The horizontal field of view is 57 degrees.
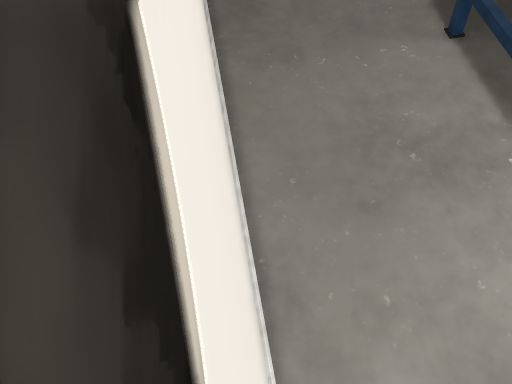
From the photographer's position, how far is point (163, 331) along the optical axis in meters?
0.800

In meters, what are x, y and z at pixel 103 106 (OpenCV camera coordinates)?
(-0.212, -0.119, 0.658)

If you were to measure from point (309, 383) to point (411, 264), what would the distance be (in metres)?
0.388

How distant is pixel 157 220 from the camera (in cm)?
92.5

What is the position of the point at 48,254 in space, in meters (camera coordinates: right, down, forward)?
(-0.172, 0.052, 0.392)

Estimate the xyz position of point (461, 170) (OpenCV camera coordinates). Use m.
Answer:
(0.577, -0.060, 1.328)

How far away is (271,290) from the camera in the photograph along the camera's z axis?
1.163 meters

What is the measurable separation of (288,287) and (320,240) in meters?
0.156

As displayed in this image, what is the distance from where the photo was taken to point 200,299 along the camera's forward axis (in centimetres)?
2.2

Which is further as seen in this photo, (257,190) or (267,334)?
(257,190)

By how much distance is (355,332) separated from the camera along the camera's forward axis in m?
1.091

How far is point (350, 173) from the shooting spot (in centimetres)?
134.7

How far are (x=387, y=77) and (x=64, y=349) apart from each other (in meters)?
1.403

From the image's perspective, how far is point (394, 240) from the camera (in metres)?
1.218

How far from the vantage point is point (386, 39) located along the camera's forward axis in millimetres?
1665

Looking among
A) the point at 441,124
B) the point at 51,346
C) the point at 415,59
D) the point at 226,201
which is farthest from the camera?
the point at 415,59

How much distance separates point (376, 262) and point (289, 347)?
1.006ft

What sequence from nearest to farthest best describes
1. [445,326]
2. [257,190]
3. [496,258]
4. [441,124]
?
1. [445,326]
2. [496,258]
3. [257,190]
4. [441,124]

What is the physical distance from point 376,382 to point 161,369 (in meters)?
0.521

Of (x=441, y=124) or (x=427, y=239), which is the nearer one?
(x=427, y=239)

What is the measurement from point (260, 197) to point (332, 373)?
0.500 m

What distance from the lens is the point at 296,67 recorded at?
161.4 centimetres

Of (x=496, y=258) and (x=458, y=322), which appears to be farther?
(x=496, y=258)
